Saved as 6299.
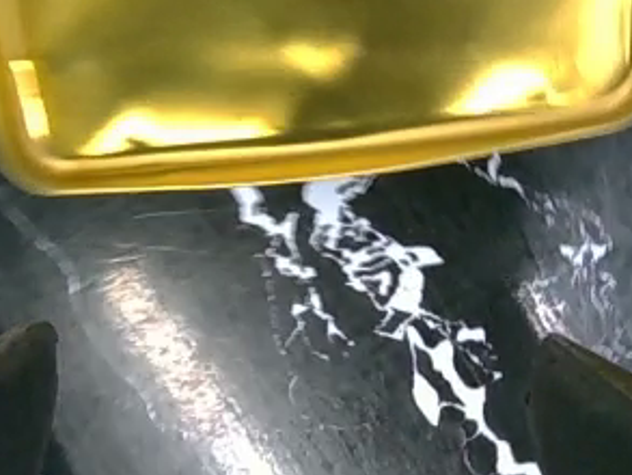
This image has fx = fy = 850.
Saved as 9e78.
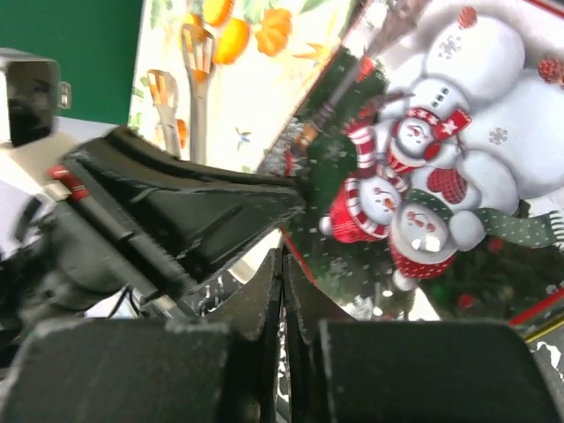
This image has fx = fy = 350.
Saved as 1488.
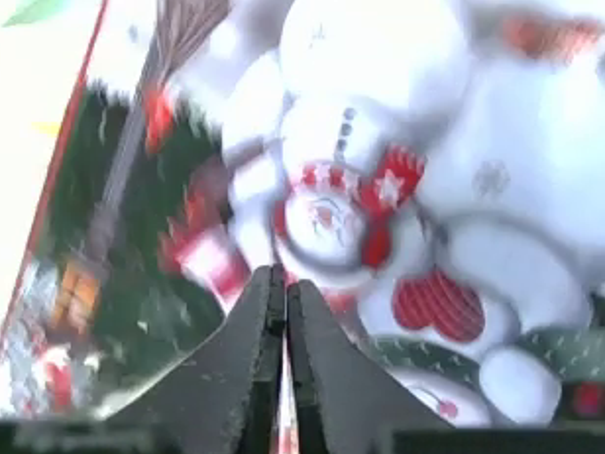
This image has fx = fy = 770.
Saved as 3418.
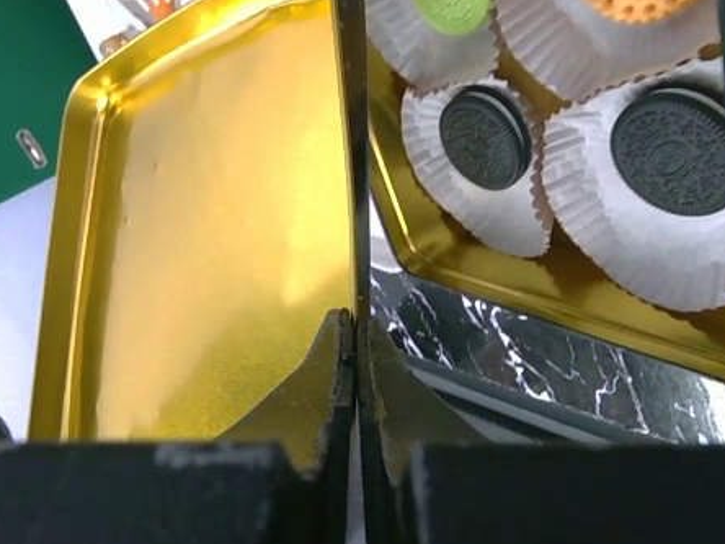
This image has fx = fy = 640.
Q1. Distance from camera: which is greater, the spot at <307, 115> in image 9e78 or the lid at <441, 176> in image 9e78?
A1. The spot at <307, 115> in image 9e78

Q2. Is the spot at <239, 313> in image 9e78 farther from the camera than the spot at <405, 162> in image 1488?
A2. No

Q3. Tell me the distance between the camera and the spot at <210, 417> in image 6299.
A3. Around 25.3 centimeters

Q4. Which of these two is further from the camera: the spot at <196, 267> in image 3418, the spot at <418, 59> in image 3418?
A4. The spot at <418, 59> in image 3418

